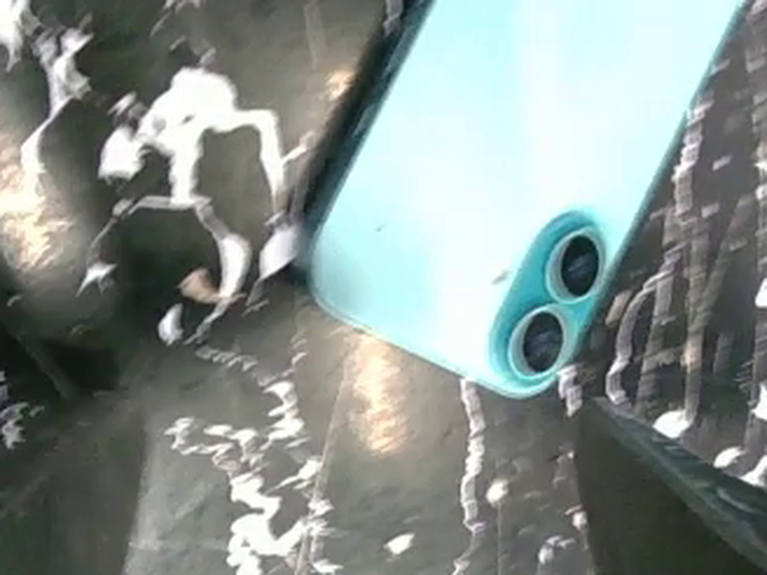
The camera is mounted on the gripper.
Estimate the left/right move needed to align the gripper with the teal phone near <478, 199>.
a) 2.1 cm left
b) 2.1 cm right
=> b
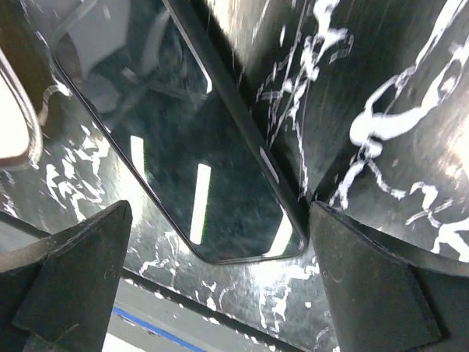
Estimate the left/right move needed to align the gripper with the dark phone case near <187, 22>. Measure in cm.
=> 1.1 cm left
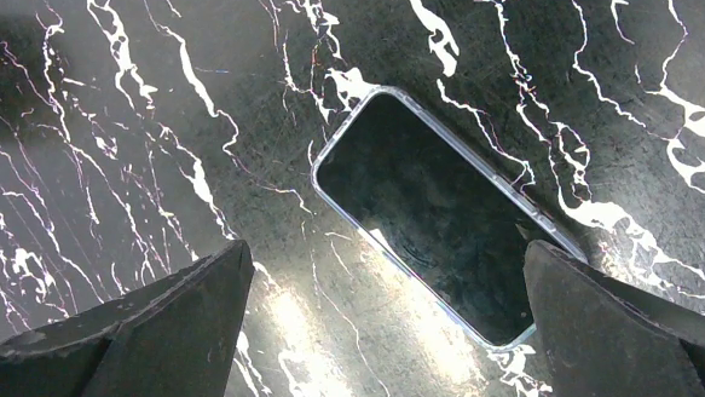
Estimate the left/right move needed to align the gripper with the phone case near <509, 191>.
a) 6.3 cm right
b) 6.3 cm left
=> a
